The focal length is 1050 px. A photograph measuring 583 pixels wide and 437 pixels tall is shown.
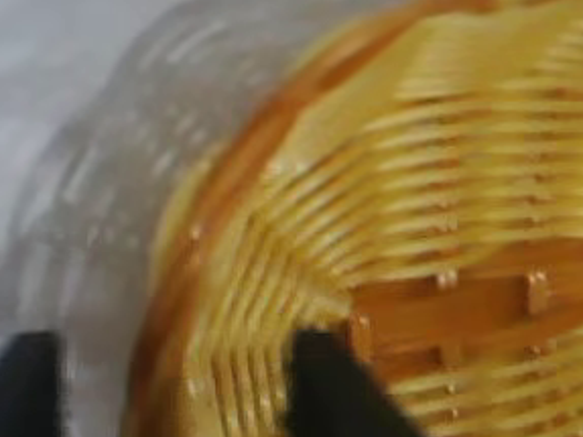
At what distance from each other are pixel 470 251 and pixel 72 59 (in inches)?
3.04

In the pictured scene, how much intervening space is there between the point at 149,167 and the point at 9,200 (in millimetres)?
23

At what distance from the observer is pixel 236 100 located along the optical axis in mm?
169

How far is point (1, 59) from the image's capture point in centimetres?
14.7

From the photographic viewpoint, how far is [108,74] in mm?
157

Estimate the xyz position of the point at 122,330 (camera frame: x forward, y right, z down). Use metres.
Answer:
(0.162, -0.026, 0.017)

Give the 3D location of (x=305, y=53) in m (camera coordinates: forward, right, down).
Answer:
(0.178, 0.002, -0.028)

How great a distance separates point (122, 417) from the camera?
0.537 feet

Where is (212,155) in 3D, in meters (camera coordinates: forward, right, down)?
(0.171, -0.013, -0.010)

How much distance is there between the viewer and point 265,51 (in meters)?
0.172

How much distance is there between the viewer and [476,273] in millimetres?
188

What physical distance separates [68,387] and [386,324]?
54 millimetres

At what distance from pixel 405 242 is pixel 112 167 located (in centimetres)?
5.1

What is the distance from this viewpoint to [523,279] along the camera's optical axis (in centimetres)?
19.4

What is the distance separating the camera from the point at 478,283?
189 millimetres

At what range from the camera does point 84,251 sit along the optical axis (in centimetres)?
15.7
